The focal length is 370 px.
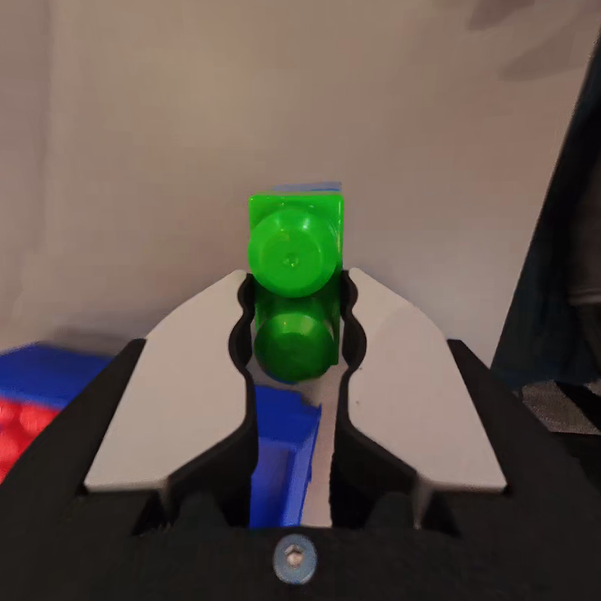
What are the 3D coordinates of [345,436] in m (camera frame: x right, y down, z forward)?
(0.009, 0.026, 0.071)

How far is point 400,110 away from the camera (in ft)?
0.964

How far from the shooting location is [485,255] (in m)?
0.313

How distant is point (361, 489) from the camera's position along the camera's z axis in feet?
0.242

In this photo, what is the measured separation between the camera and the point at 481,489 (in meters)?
0.061

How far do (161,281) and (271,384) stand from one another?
0.459ft

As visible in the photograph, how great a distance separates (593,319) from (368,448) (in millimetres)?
457

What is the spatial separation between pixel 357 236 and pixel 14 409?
30.9cm

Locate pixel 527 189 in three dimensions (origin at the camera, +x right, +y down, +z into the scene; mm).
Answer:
(185, -90, 300)

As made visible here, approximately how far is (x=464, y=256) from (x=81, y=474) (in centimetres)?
31.6

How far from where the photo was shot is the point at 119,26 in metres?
0.294

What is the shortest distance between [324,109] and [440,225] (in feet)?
0.439

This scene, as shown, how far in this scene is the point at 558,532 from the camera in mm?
55

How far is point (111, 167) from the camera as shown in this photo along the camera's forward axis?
31.8 centimetres

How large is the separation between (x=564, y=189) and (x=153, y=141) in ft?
1.404

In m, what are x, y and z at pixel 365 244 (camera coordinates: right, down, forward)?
(0.057, -0.048, 0.318)

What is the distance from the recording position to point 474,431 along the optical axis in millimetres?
70

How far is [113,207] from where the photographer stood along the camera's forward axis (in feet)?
1.068
